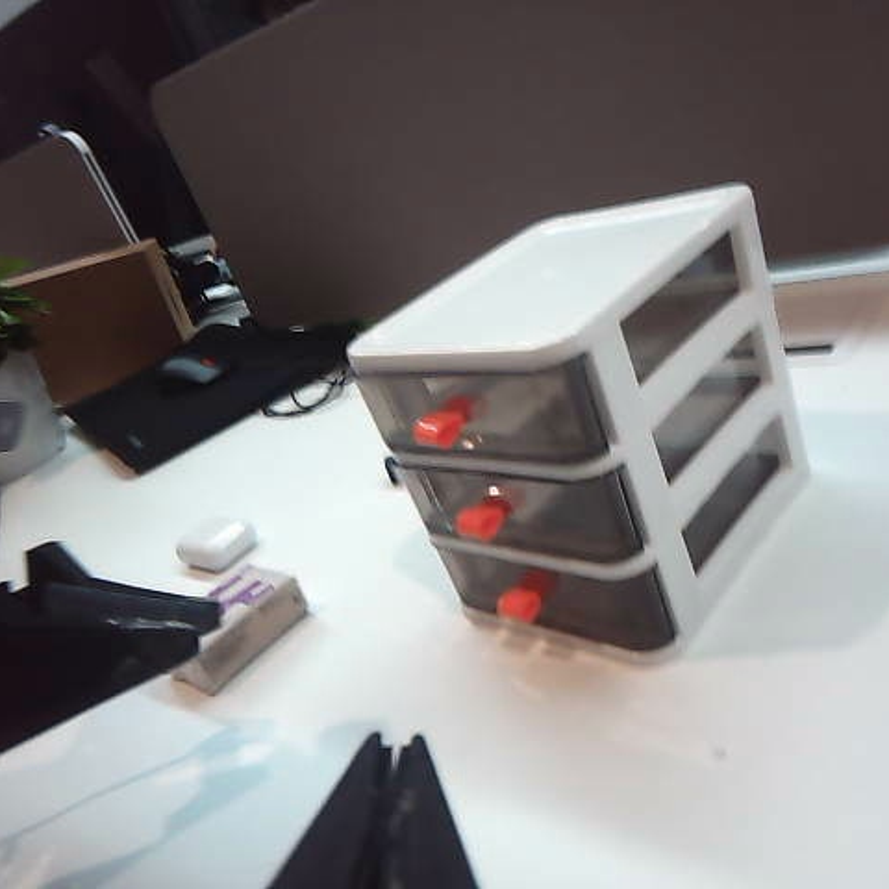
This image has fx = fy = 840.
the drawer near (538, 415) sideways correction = 27 mm to the right
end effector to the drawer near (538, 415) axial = 215 mm
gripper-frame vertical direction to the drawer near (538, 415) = down
